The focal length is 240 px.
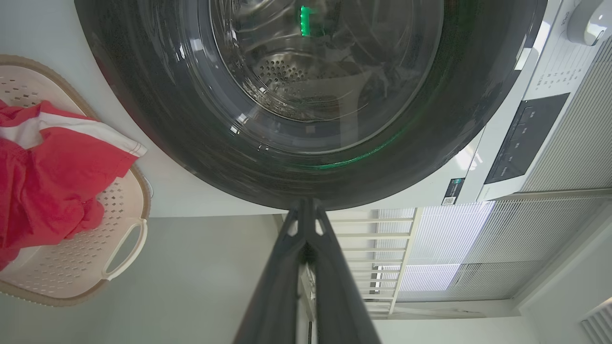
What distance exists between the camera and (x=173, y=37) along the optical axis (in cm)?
27.6

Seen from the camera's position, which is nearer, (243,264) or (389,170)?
(389,170)

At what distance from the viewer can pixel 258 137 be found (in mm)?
374

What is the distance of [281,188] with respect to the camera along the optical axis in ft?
1.25

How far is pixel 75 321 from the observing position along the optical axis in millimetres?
412

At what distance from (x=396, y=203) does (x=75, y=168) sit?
1.749 feet

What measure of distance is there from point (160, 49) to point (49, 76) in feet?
0.56

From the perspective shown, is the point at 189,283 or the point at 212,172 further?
the point at 189,283

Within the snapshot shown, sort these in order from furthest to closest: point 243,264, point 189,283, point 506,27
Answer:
1. point 243,264
2. point 189,283
3. point 506,27

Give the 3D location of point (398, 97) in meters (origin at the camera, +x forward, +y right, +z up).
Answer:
(0.316, 0.129, 0.093)

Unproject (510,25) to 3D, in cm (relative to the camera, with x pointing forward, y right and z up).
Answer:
(22.6, 21.2, 14.5)

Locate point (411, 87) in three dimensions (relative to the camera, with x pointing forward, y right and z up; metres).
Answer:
(0.305, 0.141, 0.103)

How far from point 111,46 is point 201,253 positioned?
2.519 ft

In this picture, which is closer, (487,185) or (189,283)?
(487,185)

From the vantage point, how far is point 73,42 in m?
0.30

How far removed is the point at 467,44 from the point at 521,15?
0.05m

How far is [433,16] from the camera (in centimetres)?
26.0

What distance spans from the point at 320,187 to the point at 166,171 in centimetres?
29.0

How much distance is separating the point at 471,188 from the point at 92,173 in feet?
2.10

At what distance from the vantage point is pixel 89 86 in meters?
0.33

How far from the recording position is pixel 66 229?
1.041 ft

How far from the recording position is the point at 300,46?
1.078 ft

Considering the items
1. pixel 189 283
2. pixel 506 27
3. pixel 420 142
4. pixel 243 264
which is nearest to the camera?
pixel 506 27
